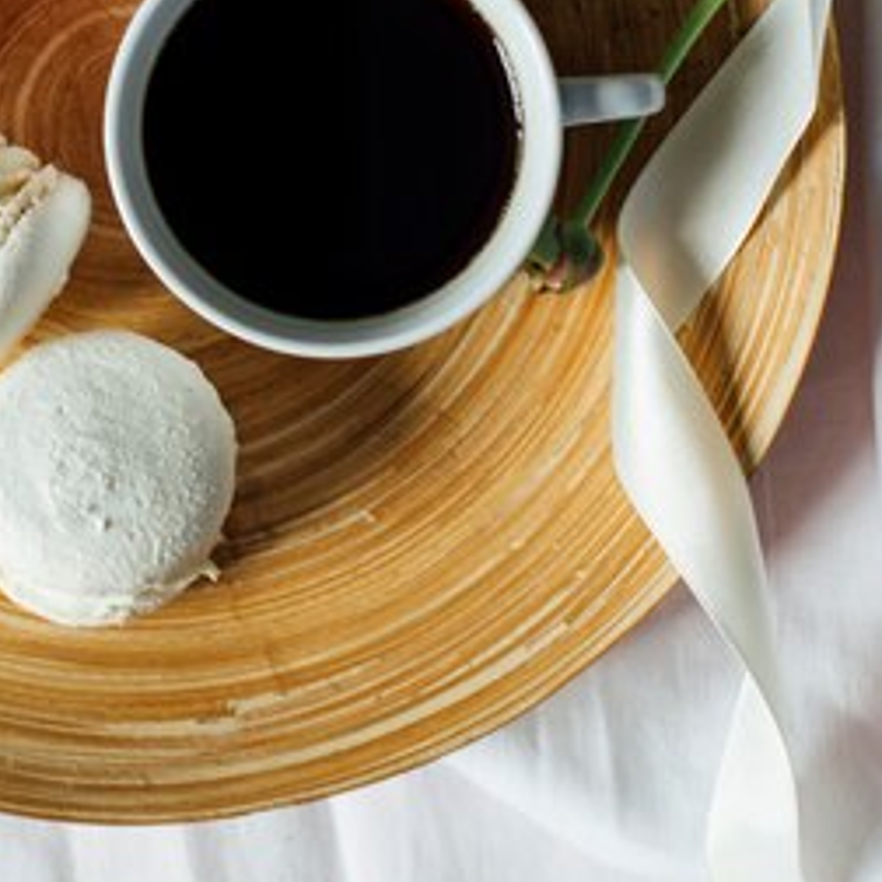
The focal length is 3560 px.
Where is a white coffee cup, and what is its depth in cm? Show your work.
Position in the image: (519, 64)
Endpoints: (106, 141), (659, 106)
Apparent size = √((659 - 106)² + (141 - 106)²) = 554 px
Physical size ≈ 10.1 cm
Depth = focal length × physical size / apparent size = 3560 × 10.1 / 554 = 64.9 cm
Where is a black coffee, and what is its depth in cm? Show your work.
Position in the image: (330, 131)
Endpoints: (187, 12), (477, 250)
Apparent size = √((477 - 187)² + (250 - 12)²) = 375 px
Physical size ≈ 7.0 cm
Depth = focal length × physical size / apparent size = 3560 × 7.0 / 375 = 66.5 cm
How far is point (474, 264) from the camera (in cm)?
65.3
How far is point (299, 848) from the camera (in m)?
0.729
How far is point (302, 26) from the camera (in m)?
0.662
